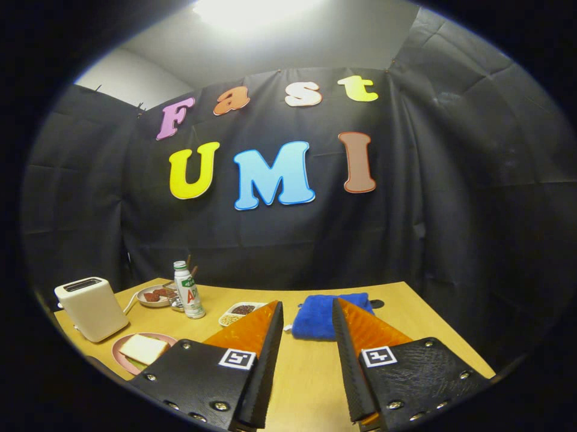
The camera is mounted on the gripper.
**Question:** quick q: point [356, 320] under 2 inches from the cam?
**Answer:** no

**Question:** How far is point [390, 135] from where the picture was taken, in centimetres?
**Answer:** 72.9

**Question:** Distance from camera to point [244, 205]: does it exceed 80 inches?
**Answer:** no

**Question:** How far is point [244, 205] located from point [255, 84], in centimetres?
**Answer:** 82.4

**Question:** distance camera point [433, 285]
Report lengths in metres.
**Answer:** 0.585

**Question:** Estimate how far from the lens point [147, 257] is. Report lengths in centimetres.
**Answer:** 90.3

